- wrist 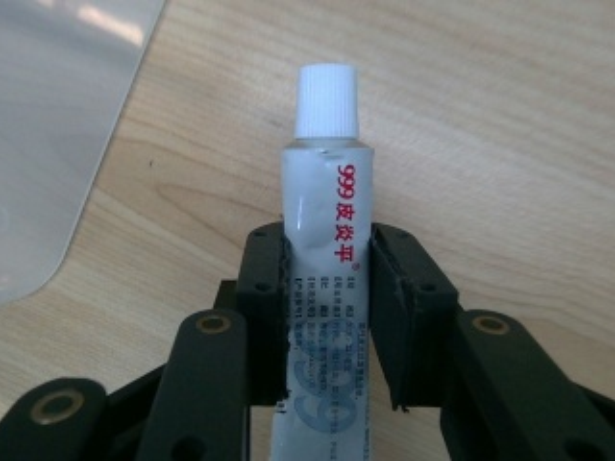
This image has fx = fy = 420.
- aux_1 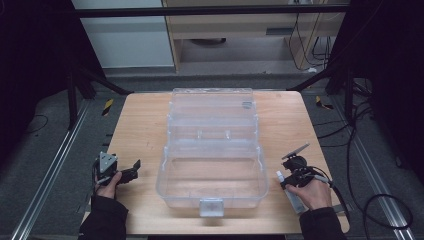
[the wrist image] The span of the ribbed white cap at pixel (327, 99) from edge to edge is 1.3 cm.
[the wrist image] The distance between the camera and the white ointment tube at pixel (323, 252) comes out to 9.2 cm.
